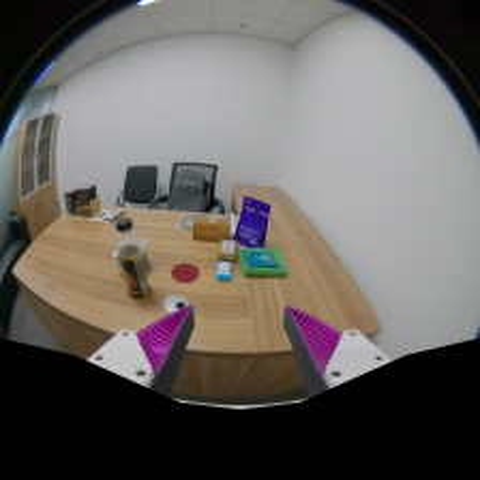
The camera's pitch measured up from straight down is 59°.
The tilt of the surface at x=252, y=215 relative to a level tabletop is 80°.
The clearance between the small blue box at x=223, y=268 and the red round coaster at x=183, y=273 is 2.3 inches.
